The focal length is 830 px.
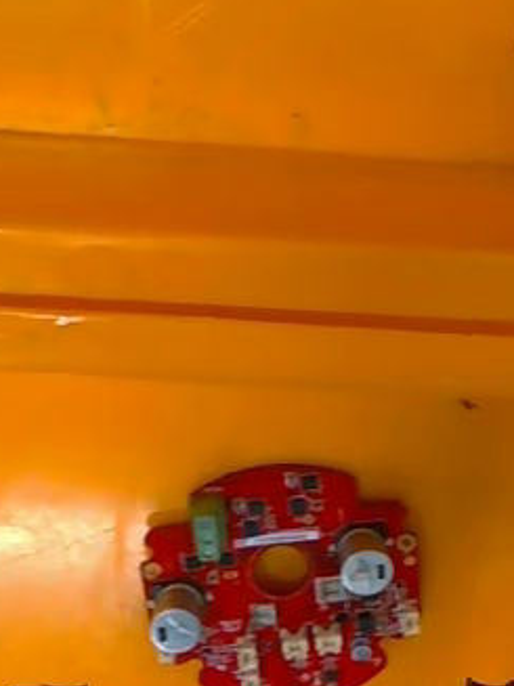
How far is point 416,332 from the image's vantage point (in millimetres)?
176

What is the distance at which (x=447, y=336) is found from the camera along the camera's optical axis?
0.176m

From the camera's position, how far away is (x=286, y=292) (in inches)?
6.77

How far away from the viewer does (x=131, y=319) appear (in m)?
0.174

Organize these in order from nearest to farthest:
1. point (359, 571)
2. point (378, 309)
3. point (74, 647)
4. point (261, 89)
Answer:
point (378, 309) < point (261, 89) < point (359, 571) < point (74, 647)

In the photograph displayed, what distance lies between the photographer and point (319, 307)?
0.173 metres

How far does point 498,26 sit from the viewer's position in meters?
0.208

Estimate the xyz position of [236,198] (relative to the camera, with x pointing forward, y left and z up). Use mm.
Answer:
(191, 5, 34)

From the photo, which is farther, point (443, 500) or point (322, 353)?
point (443, 500)

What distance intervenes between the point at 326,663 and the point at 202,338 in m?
0.159

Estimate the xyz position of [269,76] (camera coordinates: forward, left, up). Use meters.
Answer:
(0.213, -0.003, 0.069)

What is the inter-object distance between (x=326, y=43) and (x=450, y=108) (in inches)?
1.47

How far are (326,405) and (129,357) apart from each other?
0.095 metres

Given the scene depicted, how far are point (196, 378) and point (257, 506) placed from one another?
0.099 m

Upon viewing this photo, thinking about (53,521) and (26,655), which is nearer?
(53,521)

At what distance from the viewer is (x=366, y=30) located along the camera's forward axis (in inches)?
8.20

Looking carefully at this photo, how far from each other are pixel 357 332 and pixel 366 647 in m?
0.148

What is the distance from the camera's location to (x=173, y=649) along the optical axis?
0.863 feet

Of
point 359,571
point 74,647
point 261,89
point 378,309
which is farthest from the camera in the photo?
point 74,647

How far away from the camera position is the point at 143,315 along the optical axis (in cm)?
17.4

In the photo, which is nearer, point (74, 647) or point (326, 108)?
point (326, 108)

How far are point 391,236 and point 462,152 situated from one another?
0.201 ft

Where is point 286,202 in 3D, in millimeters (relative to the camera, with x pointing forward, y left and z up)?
(189, -7, 32)
